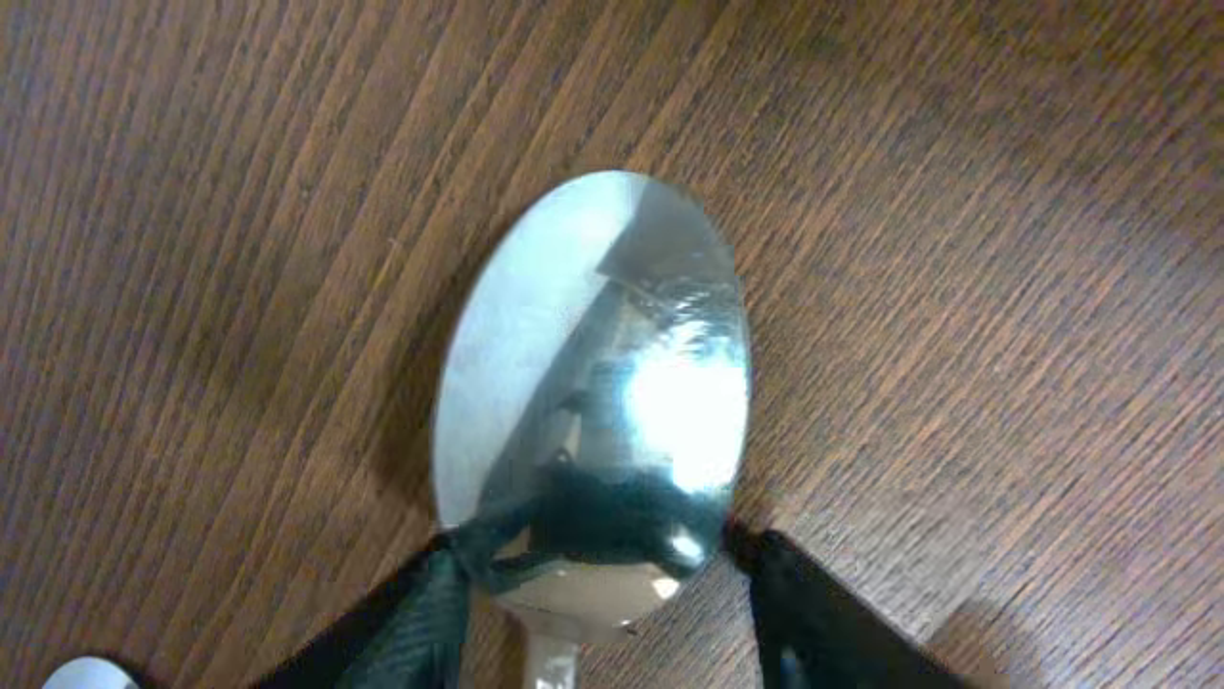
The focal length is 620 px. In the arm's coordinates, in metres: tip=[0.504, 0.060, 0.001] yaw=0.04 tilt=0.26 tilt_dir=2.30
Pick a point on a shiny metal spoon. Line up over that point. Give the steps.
Shiny metal spoon: at (595, 385)
Going straight down, the gripper lands at: (607, 565)
Gap right in the image ~ -0.001 m
Gap up in the image ~ 0.030 m
Image right, in the arm's axes = (cos(yaw), sin(yaw)) = (cos(0.04), sin(0.04)) = (0.999, 0.040)
Image up, in the arm's axes = (-sin(yaw), cos(yaw)) = (-0.040, 0.999)
Move = gap right * image right + gap up * image up = -0.001 * (0.999, 0.040) + 0.030 * (-0.040, 0.999) = (-0.002, 0.030) m
Target = tip + move = (0.504, 0.060) + (-0.002, 0.030) = (0.502, 0.090) m
Distance to move = sqrt((-0.002)**2 + 0.030**2) = 0.030 m
Already lined up (within 0.02 m)? 0.030 >= 0.02, so no
